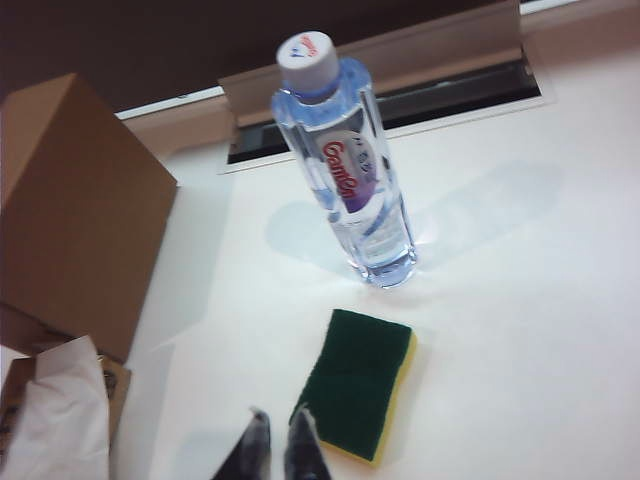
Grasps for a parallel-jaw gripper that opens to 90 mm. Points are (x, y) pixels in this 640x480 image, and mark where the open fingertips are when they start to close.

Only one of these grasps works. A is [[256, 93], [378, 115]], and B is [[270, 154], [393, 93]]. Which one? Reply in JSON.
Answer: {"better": "A", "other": "slips"}

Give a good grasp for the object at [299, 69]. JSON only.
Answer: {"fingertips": [[262, 126], [384, 75]]}

